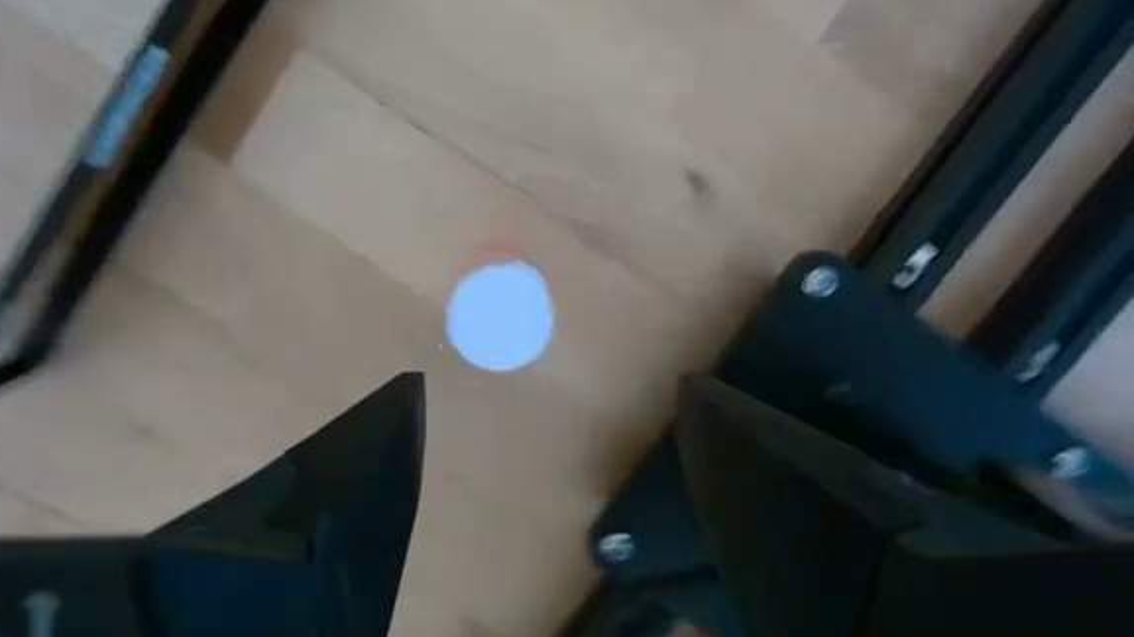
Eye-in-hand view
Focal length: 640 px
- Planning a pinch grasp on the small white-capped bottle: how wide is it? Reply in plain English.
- The span of the small white-capped bottle from edge to edge is 2.8 cm.
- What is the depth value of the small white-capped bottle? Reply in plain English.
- The small white-capped bottle has a depth from the camera of 15.9 cm.
